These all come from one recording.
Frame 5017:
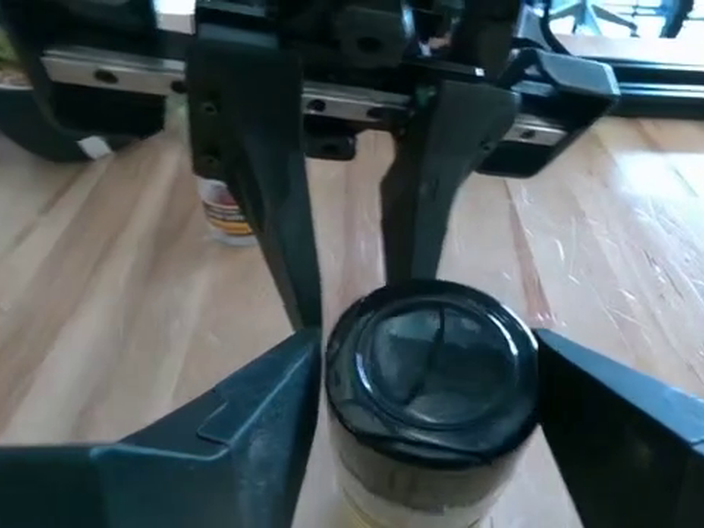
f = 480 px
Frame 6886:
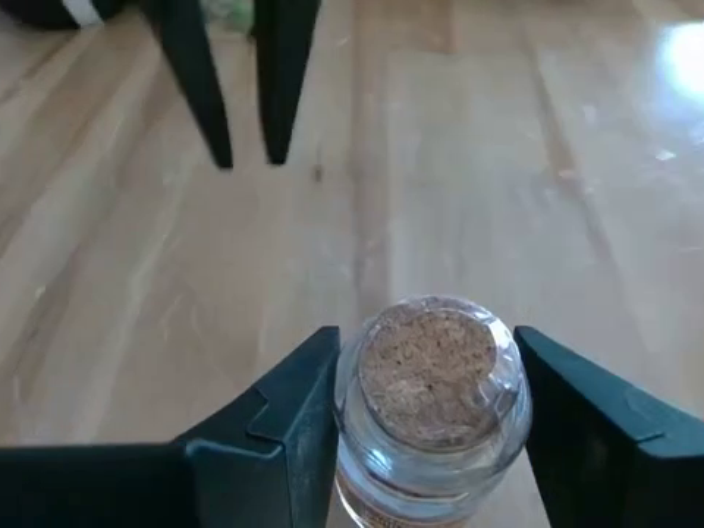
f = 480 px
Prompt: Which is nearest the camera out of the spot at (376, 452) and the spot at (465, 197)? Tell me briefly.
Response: The spot at (376, 452) is in front.

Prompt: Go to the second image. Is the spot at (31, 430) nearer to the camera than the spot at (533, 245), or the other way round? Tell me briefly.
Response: The spot at (31, 430).

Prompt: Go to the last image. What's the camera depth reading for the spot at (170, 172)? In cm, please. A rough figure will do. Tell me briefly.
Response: 22 centimetres from the camera.

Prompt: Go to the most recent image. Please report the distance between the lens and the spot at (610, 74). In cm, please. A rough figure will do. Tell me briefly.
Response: Somewhere near 27 centimetres.

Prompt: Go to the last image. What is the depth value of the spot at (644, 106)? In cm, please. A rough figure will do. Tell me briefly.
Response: About 25 centimetres from the camera.

